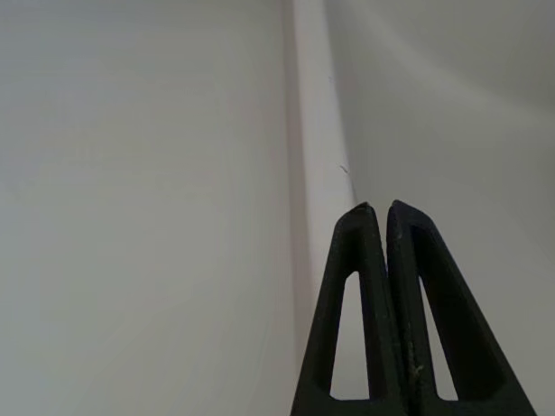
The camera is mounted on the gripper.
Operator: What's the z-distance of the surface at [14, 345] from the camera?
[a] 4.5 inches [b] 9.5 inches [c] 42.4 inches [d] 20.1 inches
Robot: [b] 9.5 inches
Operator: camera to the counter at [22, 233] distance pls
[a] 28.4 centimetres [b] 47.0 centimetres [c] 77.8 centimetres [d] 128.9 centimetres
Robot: [a] 28.4 centimetres
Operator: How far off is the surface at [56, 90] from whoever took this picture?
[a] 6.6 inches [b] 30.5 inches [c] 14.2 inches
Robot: [c] 14.2 inches
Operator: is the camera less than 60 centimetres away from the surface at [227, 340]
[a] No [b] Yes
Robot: [b] Yes
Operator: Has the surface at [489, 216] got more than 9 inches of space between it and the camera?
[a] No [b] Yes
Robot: [b] Yes
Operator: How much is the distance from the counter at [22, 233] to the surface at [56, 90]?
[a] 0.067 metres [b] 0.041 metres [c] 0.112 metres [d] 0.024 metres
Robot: [c] 0.112 metres
